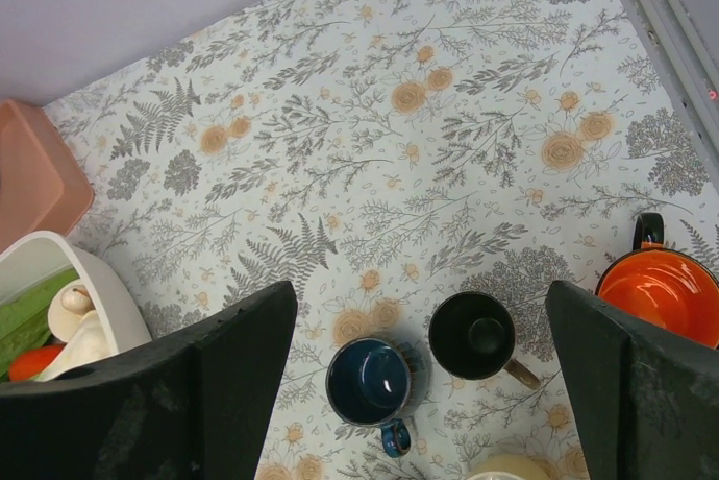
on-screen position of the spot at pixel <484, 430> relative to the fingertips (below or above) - Below.
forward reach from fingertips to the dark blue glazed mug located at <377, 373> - 10 cm.
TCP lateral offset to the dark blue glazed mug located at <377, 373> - 4 cm to the left.
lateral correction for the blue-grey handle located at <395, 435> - Left.
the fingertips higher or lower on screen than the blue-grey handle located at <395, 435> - Higher.
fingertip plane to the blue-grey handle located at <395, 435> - 3 cm.
